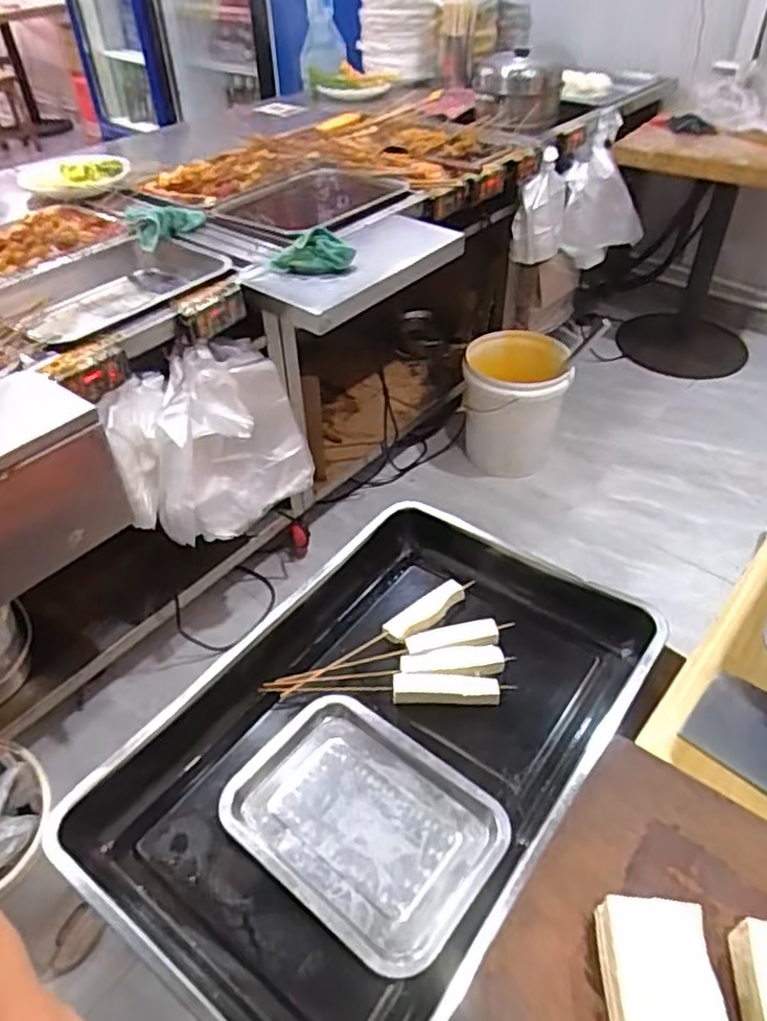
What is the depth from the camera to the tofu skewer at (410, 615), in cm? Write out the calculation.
Edge pixels: (279, 696), (471, 585)
Real span across the view ~ 27.5 cm
Apparent span = sqrt((471 - 279)**2 + (696 - 585)**2) = 222 px
Focal length ~ 690 px
Distance from the camera = focal length * real span / apparent span = 690 * 27.5 / 222 = 85.5 cm
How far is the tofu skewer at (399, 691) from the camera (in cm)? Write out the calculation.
Edge pixels: (263, 685), (502, 694)
Real span across the view ~ 27.7 cm
Apparent span = sqrt((502 - 263)**2 + (694 - 685)**2) = 239 px
Distance from the camera = focal length * real span / apparent span = 690 * 27.7 / 239 = 80.0 cm
